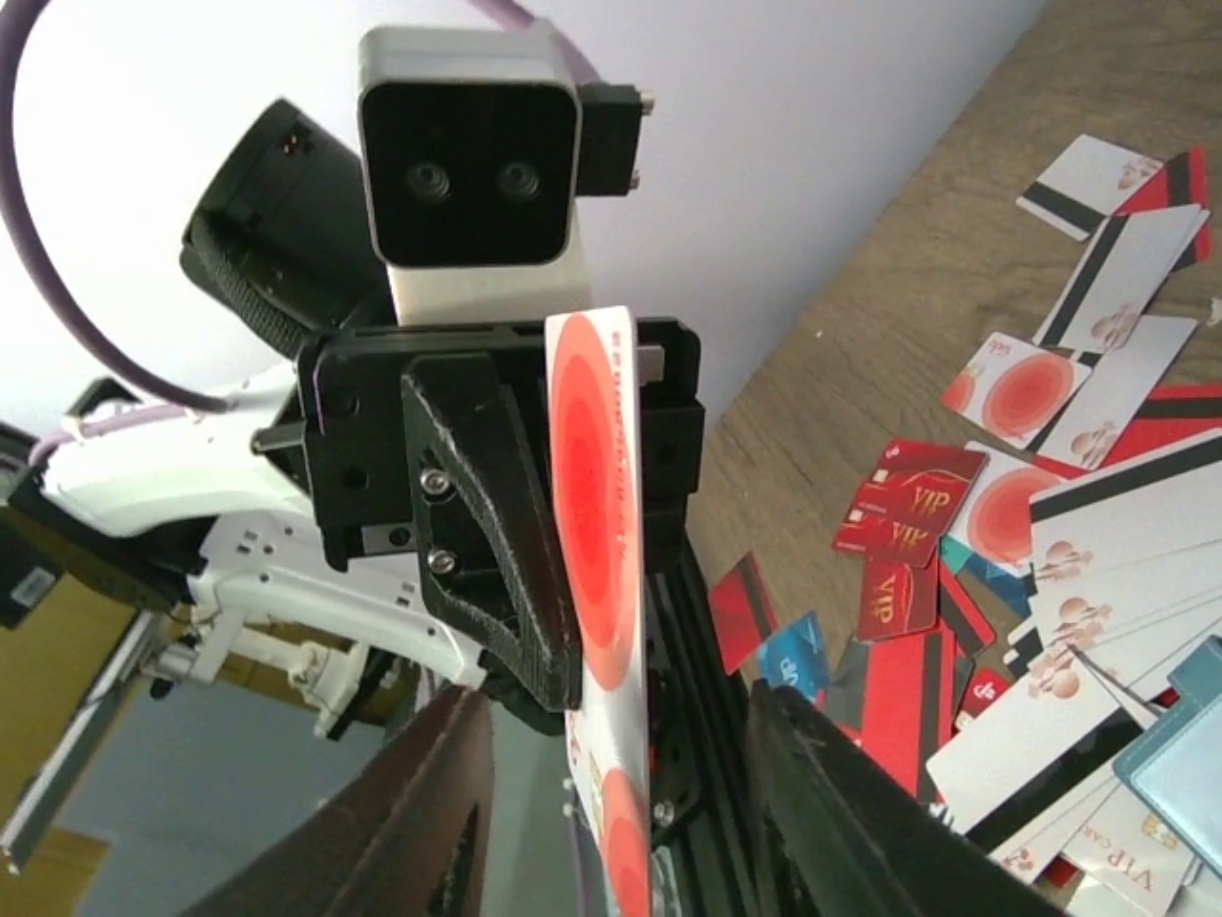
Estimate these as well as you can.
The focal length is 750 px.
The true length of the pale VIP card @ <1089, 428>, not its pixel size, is 87 millimeters.
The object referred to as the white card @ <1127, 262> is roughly 87 millimeters long.
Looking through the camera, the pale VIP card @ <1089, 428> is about 370 millimeters away.
